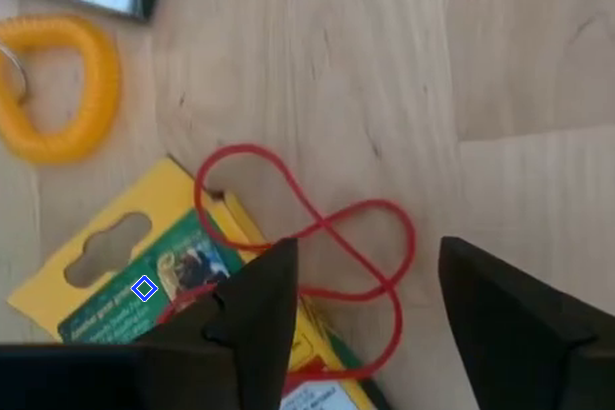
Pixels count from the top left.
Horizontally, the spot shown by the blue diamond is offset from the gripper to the left.
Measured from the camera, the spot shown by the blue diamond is 130 millimetres away.
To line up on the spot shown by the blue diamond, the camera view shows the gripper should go down.
